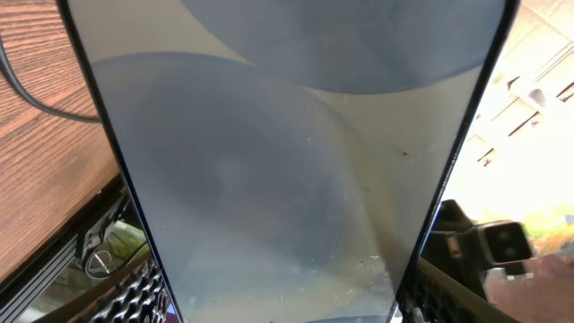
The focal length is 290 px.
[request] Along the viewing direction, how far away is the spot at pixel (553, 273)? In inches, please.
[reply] Maybe 48.4 inches.
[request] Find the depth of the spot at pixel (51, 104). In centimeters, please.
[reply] Somewhere near 23.2 centimeters.
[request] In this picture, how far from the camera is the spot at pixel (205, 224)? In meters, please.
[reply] It's roughly 0.079 meters from the lens.
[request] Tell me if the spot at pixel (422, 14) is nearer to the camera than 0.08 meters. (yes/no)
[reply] yes
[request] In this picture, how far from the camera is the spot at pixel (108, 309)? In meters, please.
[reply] Looks like 0.063 meters.
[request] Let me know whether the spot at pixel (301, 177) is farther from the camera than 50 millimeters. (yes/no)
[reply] yes
